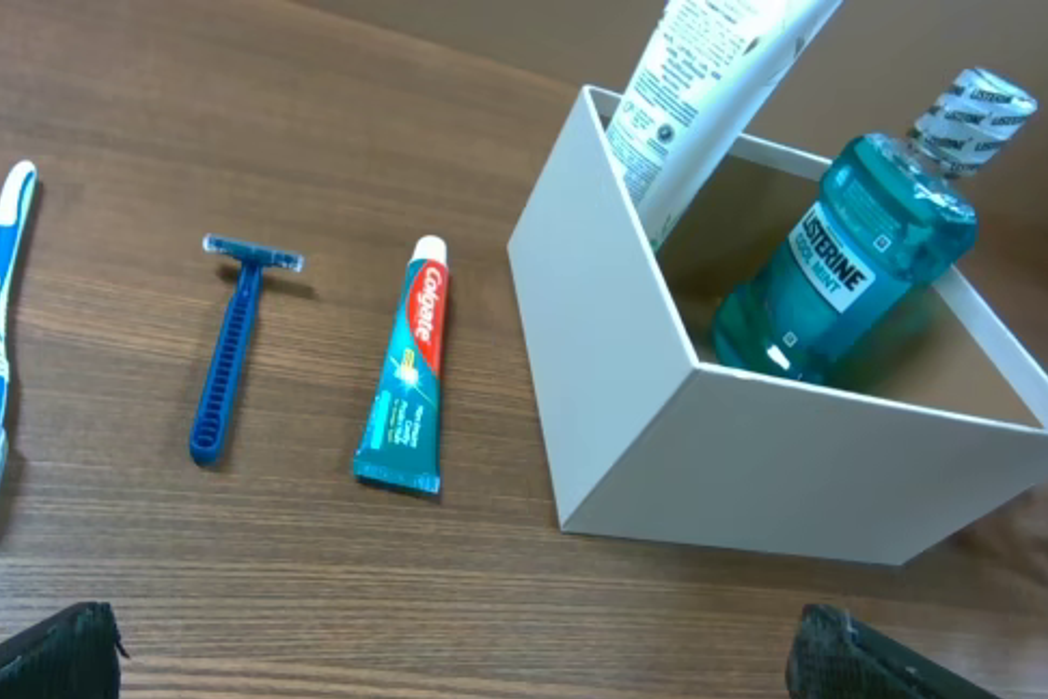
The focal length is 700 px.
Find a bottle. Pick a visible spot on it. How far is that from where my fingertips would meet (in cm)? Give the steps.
Where the fingertips would meet: at (452, 638), depth ≈ 9.5 cm
Bottle: at (885, 229), depth ≈ 30.7 cm
Ahead = object depth − fingertip depth = 30.7 − 9.5 = 21.2 cm
Right of the fingertips ≈ 18.9 cm
Down from the fingertips ≈ -10.5 cm
Distance = √(ahead² + right² + down²) = √(21.2² + 18.9² + (-10.5)²) = 30.3 cm
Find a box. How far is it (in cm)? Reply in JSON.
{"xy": [708, 454], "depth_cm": 24.9}
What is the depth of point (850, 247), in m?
0.320
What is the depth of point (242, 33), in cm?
47.5
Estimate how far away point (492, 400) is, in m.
0.324
